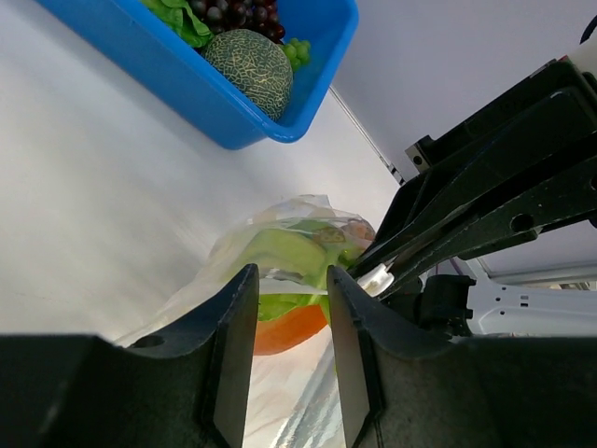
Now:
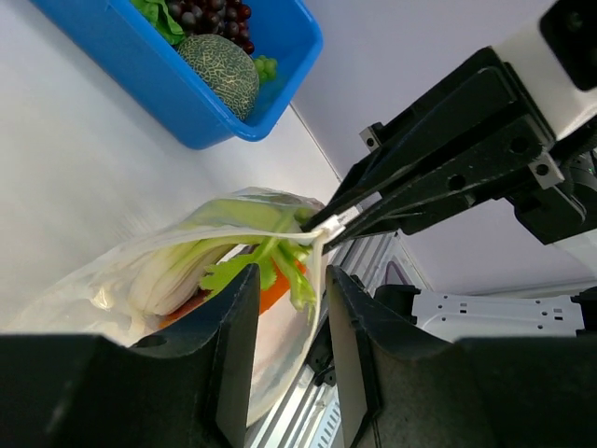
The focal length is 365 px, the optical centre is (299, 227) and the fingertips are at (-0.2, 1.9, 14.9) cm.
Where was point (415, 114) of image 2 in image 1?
[470, 135]
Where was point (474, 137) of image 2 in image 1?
[545, 171]
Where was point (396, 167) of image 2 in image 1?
[450, 208]
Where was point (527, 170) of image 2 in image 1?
out of view
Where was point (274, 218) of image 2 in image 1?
[319, 260]
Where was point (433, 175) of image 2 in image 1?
[493, 216]
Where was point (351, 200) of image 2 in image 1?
[398, 247]
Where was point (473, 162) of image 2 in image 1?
[543, 200]
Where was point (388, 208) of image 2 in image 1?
[442, 254]
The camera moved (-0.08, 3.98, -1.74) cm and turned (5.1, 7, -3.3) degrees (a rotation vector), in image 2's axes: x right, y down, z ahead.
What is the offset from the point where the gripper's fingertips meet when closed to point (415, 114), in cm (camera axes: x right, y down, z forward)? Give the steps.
In image 1: (470, 135)
Lens distortion: small
With the camera's turn undone = (470, 135) rotated by (-5.1, -7, 3.3) degrees = (420, 180)
Shift in y = 180 − 114 = 66 px
Pixels from centre = 180 − 227 = -47 px
Depth = (focal length × move down − pixels from centre × move ahead) ÷ shift = (365 × 3.98 − (-47) × (-1.74)) ÷ 66 = (1452.7 − 81.78) ÷ 66 = 1370.92 ÷ 66 = 20.8 cm
Right of the camera = (x − centre x) × depth ÷ focal length = (415 − 299) × 20.8 ÷ 365 = 6.6 cm
Down from the camera = (y − centre y) × depth ÷ focal length = (114 − 227) × 20.8 ÷ 365 = -6.4 cm
From the fingertips = (right, down, depth) − fingertips = (6.6, -6.4, 20.8) − (-0.2, 1.9, 14.9) = (6.8, -8.3, 5.9) cm
Would the fingertips close on that exact spot? no
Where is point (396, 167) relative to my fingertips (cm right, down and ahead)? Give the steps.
In image 1: (450, 208)
Lens distortion: small
With the camera's turn undone = (450, 208) rotated by (-5.1, -7, 3.3) degrees = (400, 248)
Shift in y = 248 − 167 = 81 px
Pixels from centre = 248 − 227 = 21 px
Depth = (focal length × move down − pixels from centre × move ahead) ÷ shift = (365 × 3.98 − 21 × (-1.74)) ÷ 81 = (1452.7 − (-36.54)) ÷ 81 = 1489.24 ÷ 81 = 18.4 cm
Right of the camera = (x − centre x) × depth ÷ focal length = (396 − 299) × 18.4 ÷ 365 = 4.9 cm
Down from the camera = (y − centre y) × depth ÷ focal length = (167 − 227) × 18.4 ÷ 365 = -3.0 cm
From the fingertips = (right, down, depth) − fingertips = (4.9, -3.0, 18.4) − (-0.2, 1.9, 14.9) = (5.1, -4.9, 3.5) cm
Would the fingertips close on that exact spot? no
